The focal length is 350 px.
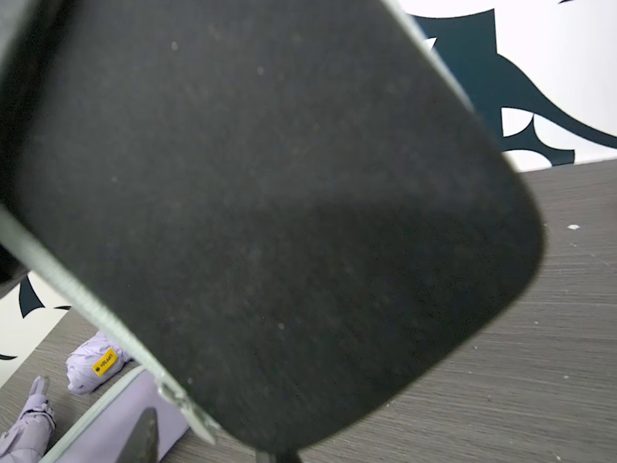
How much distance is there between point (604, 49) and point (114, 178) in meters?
0.552

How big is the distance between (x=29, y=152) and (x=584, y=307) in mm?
395

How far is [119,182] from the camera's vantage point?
55 millimetres

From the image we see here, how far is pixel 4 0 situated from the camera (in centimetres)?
4.3

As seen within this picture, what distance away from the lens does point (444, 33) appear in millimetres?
474

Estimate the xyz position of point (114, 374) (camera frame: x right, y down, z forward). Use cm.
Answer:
(-24.6, 17.2, 40.0)

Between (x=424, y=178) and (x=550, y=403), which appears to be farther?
(x=550, y=403)

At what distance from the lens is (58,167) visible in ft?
0.174

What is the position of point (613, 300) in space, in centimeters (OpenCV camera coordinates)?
(22.7, 5.0, 34.1)

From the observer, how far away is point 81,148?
0.053 metres

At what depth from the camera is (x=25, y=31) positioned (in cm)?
4.5

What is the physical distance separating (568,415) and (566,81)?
1.165 feet

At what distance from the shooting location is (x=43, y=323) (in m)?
0.560

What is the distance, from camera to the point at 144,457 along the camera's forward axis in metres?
0.072

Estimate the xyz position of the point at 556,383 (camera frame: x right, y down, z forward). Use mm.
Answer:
(167, 100, 300)

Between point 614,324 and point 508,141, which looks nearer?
point 614,324

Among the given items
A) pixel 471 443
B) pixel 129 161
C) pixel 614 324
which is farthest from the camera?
pixel 614 324

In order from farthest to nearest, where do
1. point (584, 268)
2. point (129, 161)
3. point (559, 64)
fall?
point (559, 64) → point (584, 268) → point (129, 161)

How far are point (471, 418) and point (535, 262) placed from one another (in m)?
0.266

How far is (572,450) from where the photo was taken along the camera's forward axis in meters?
0.267

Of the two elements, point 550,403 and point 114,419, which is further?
point 550,403

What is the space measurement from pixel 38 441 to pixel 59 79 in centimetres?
41.0
